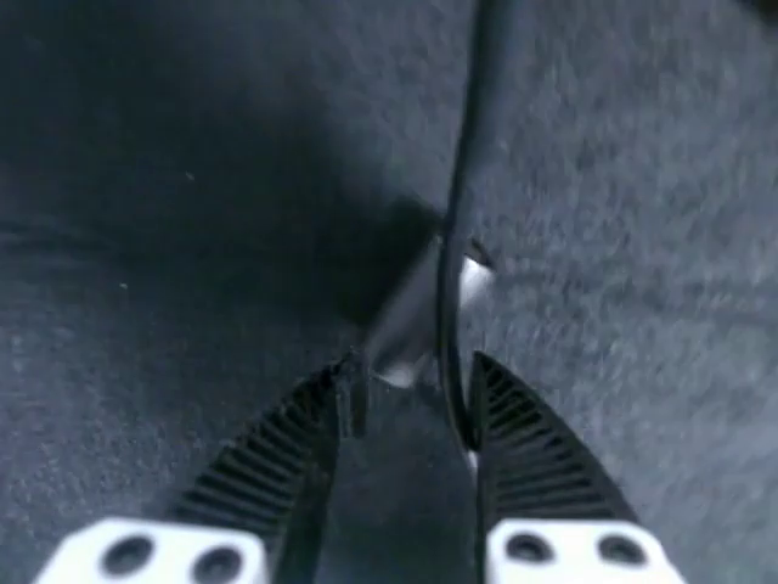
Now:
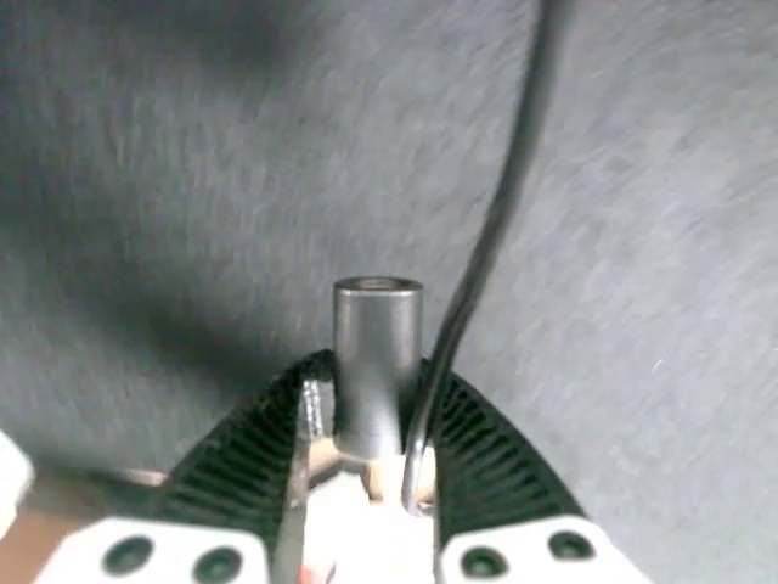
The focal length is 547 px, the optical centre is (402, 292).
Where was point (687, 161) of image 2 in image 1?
out of view
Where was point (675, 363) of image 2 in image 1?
out of view
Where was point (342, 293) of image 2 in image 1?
moved
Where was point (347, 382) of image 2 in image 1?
moved
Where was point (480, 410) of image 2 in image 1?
on the gripper
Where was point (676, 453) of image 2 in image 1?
out of view
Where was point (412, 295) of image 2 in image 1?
moved
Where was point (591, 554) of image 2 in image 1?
on the gripper
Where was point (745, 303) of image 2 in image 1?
out of view
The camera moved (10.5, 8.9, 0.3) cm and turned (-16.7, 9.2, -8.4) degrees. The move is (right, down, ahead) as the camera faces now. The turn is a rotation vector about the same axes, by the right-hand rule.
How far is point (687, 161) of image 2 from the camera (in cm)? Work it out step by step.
Same point in image 1: out of view, so can't triangulate
Depth by eye: about 17.5 cm
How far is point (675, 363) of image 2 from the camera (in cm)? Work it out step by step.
Same point in image 1: out of view, so can't triangulate
Depth by eye: about 22.0 cm
